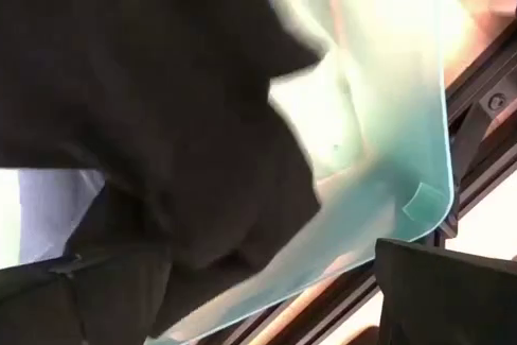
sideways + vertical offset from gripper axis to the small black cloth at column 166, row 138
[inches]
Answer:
1.5 to the left, 1.2 up
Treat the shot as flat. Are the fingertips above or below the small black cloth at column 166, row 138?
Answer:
below
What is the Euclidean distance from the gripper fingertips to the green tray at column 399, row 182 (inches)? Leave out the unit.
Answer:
4.3
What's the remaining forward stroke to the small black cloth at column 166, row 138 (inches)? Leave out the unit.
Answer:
1.0
